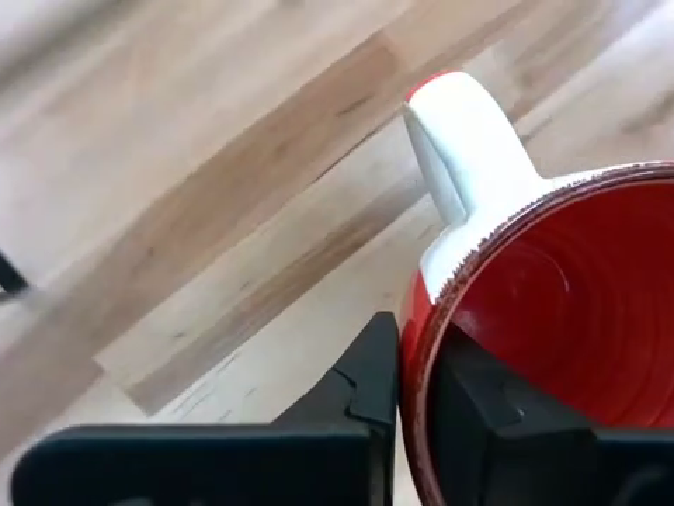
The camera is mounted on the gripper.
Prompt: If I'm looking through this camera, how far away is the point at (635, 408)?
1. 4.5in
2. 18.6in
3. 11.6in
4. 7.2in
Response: 1.

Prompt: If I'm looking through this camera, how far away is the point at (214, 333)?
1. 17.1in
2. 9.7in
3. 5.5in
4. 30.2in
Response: 2.

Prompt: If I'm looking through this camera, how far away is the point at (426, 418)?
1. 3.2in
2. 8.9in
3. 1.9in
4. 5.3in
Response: 1.

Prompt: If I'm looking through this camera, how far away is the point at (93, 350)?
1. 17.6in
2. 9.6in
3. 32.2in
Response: 2.

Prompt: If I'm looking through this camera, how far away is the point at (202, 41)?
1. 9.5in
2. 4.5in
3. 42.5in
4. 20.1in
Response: 1.

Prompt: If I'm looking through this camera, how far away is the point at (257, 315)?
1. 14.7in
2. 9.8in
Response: 2.

